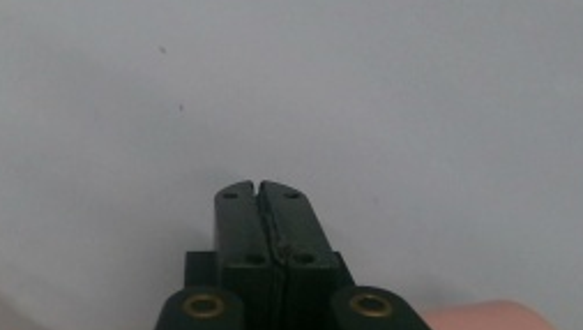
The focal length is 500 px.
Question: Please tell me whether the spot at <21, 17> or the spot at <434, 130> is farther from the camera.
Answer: spot at <434, 130>

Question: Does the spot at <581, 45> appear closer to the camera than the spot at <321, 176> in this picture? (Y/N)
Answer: N

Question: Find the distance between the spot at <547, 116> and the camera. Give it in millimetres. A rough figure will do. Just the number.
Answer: 168

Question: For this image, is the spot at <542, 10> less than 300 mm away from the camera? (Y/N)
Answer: Y

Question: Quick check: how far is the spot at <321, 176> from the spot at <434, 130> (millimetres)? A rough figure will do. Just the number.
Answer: 40

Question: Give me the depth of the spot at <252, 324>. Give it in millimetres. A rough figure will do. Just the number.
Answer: 76

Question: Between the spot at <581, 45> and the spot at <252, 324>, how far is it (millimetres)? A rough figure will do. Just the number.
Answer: 166

